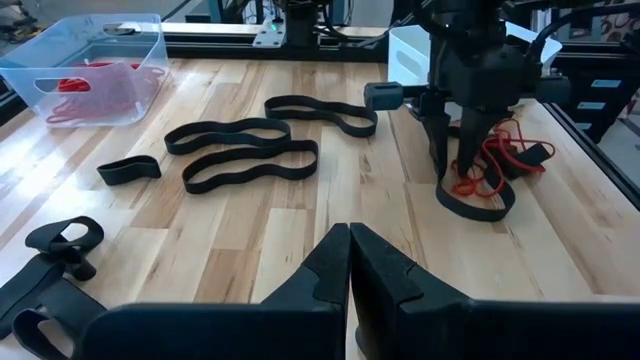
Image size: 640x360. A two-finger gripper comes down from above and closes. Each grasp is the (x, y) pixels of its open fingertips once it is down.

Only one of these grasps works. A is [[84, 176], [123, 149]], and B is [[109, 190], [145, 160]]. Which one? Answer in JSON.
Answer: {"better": "B", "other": "misses"}

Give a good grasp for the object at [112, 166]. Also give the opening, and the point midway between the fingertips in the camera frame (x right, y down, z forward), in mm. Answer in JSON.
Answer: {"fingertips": [[95, 182], [167, 162]], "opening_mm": 70, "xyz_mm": [-200, -11, 339]}

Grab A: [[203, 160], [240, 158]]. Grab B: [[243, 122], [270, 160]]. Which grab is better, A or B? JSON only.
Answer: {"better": "B", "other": "finger_hits_object"}

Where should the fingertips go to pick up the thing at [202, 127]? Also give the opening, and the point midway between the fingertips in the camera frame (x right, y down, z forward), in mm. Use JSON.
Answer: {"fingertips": [[232, 145], [241, 169]], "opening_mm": 45, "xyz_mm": [-96, -29, 363]}

